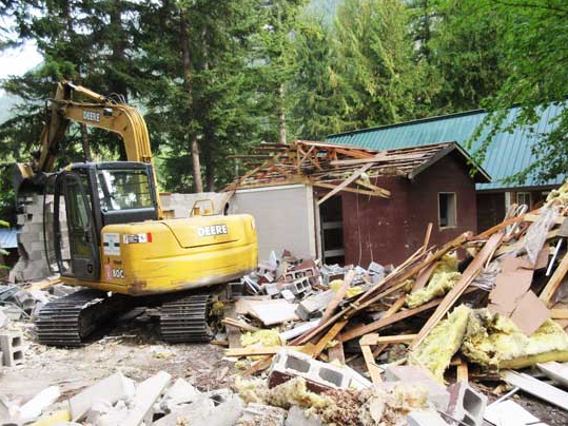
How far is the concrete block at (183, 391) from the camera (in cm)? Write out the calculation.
Endpoints: (171, 385), (192, 401)
Actual span ≈ 28.6 cm
Apparent span = sqrt((192 - 171)^2 + (401 - 385)^2) = 26 px
Focal length ≈ 440 px
Distance from the camera = focal length * actual span / apparent span = 440 * 28.6 / 26 = 484.0 cm
